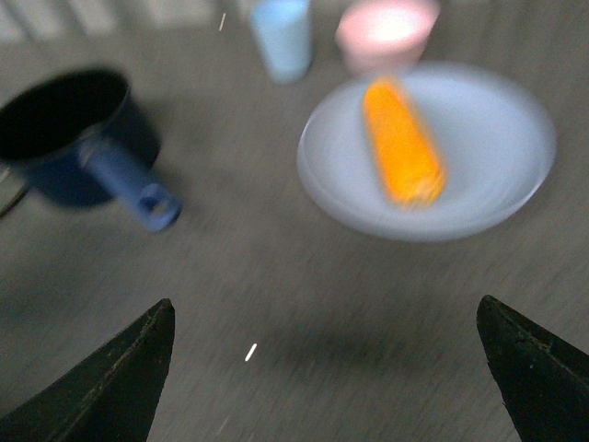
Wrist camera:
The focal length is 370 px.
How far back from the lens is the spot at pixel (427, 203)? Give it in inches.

12.4 inches

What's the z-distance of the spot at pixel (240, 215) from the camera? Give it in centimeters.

36.7 centimeters

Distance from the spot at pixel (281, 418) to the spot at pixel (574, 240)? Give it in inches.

10.4 inches

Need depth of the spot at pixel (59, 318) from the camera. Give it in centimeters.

33.1 centimeters

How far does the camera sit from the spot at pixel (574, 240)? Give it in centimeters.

29.0 centimeters

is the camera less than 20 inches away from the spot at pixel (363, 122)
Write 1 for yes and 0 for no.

1

